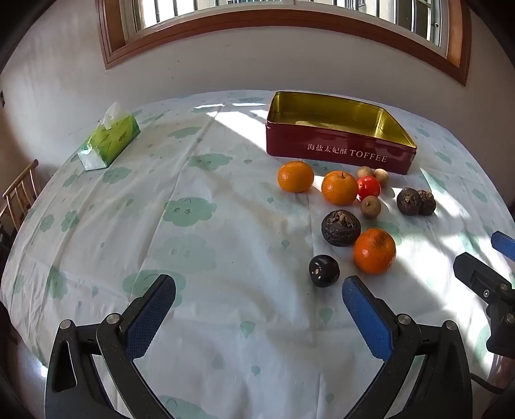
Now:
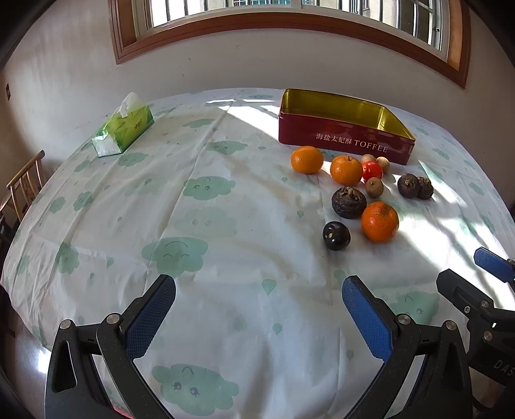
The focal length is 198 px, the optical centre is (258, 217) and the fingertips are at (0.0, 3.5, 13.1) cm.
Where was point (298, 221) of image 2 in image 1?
[283, 253]
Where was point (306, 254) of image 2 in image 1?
[289, 292]
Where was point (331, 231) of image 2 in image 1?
[317, 267]
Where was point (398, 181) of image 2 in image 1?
[397, 197]
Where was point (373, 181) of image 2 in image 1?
[370, 201]
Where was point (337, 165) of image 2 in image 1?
[329, 183]
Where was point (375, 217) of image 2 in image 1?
[369, 249]
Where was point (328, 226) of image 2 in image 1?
[315, 261]
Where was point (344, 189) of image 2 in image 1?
[336, 214]
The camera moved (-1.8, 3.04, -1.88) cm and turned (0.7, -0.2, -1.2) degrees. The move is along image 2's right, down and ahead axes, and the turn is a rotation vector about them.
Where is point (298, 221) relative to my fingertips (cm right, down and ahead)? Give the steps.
Match in image 1: (283, 253)
Lens distortion: small
Without the rotation = (283, 253) rotated by (-0.7, 0.2, 1.2) degrees = (283, 256)
Parallax in y = 256 − 221 = 35 px
Pixels from centre = 256 − 217 = 39 px
Depth = (focal length × move down − pixels from centre × move ahead) / parallax = (198 × 3.04 − 39 × (-1.88)) / 35 = (601.92 − (-73.32)) / 35 = 675.24 / 35 = 19.3 cm
Right of the camera = (x − centre x) × depth / focal length = (298 − 258) × 19.3 / 198 = 3.9 cm
Down from the camera = (y − centre y) × depth / focal length = (221 − 217) × 19.3 / 198 = 0.4 cm
Offset = (right, down, depth) − fingertips = (3.9, 0.4, 19.3) − (0.0, 3.5, 13.1) = (3.9, -3.1, 6.2) cm
Between the fingers? no
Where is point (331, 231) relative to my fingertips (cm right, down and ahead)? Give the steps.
Match in image 1: (317, 267)
Lens distortion: small
Without the rotation = (317, 267) rotated by (-0.7, 0.2, 1.2) degrees = (317, 271)
Parallax in y = 271 − 231 = 40 px
Pixels from centre = 271 − 217 = 54 px
Depth = (focal length × move down − pixels from centre × move ahead) / parallax = (198 × 3.04 − 54 × (-1.88)) / 40 = (601.92 − (-101.52)) / 40 = 703.44 / 40 = 17.6 cm
Right of the camera ≈ 6.8 cm
Down from the camera ≈ 1.3 cm
Offset = (right, down, depth) − fingertips = (6.8, 1.3, 17.6) − (0.0, 3.5, 13.1) = (6.8, -2.2, 4.5) cm
Between the fingers? no
